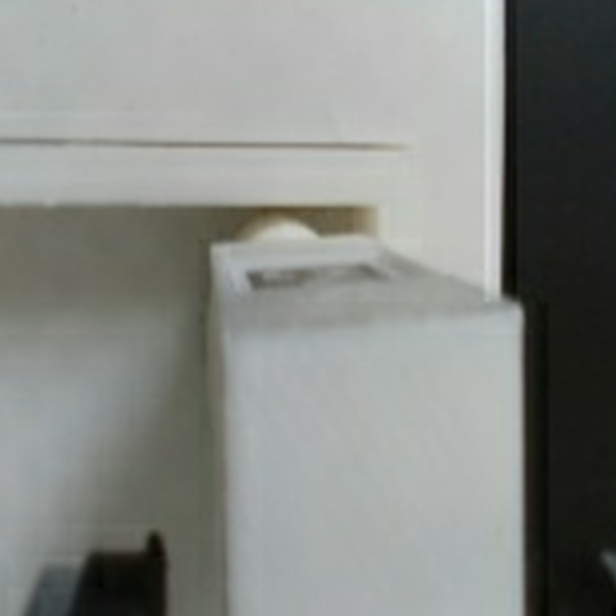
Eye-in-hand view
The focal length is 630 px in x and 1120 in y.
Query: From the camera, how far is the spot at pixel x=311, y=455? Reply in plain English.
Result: Its depth is about 0.061 metres.
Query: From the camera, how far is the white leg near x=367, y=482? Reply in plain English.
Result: Its depth is about 0.063 metres.
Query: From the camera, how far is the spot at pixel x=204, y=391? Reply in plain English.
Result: Its depth is about 0.150 metres.
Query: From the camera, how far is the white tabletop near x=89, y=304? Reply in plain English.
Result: Its depth is about 0.144 metres.
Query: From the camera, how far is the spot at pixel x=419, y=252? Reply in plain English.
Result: Its depth is about 0.129 metres.
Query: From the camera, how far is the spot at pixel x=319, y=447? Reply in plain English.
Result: Its depth is about 0.062 metres.
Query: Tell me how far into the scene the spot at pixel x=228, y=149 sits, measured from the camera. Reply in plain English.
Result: The camera is 0.121 metres from the spot at pixel x=228, y=149.
